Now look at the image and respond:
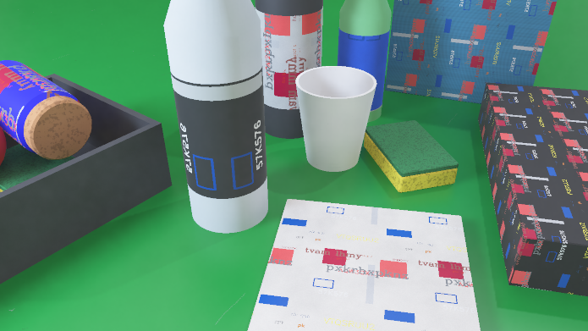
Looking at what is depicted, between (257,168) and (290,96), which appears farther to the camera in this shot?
(290,96)

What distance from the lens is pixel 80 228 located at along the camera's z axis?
1.511ft

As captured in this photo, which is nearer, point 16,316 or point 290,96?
point 16,316

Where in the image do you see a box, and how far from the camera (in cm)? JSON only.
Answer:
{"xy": [583, 190], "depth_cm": 43.5}

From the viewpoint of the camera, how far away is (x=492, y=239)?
1.510ft

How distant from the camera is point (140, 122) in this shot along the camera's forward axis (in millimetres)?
504

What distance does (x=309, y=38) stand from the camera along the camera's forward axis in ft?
1.822

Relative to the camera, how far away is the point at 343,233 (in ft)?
1.476

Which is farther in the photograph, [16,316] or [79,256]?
[79,256]

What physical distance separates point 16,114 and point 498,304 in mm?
443

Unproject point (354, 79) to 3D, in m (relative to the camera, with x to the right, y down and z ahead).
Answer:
(0.067, -0.096, 0.559)

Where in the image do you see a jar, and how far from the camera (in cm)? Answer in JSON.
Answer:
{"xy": [32, 109], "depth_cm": 44.8}

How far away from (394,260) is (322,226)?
7.3cm

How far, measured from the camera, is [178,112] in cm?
42.0

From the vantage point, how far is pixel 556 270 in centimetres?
39.4

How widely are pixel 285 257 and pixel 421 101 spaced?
0.376 meters

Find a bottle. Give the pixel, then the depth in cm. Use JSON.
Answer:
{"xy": [366, 29], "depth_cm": 58.4}

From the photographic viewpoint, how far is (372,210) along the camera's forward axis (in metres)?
0.477

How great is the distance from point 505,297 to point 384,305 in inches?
4.07

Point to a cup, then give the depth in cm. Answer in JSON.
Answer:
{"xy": [334, 116], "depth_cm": 50.6}

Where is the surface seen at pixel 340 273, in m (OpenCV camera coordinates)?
(0.038, 0.088, 0.408)
